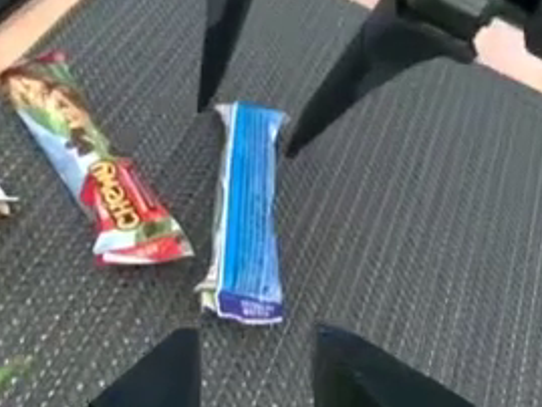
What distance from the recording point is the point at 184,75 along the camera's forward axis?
0.364 metres

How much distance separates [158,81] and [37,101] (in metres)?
0.080

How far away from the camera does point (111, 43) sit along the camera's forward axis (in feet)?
1.185

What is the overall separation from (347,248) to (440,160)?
97 millimetres

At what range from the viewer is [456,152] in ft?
1.307

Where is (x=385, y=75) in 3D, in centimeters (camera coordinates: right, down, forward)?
(3.9, -4.5, 24.3)

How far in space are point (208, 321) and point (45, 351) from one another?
7.0 centimetres

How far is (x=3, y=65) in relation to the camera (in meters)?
0.323

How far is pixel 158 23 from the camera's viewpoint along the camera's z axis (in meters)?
0.384

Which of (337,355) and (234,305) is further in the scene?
(234,305)

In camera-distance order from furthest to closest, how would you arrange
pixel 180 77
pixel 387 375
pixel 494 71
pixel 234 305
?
pixel 494 71 > pixel 180 77 > pixel 234 305 > pixel 387 375

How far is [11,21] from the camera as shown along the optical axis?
13.61 inches

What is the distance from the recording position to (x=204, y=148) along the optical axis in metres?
0.336

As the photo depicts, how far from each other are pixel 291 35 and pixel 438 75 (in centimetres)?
9.8

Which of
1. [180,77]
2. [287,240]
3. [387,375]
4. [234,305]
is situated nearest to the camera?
[387,375]

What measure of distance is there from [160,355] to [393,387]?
31mm

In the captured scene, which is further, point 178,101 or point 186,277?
point 178,101

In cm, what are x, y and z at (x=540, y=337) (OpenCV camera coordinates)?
(12.8, 6.5, 33.3)

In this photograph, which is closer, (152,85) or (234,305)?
(234,305)

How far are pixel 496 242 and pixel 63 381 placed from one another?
237 mm

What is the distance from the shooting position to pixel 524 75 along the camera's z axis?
0.472 metres

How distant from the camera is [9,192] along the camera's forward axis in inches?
11.01

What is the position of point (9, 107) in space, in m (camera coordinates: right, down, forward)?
(-0.129, -0.047, 0.308)
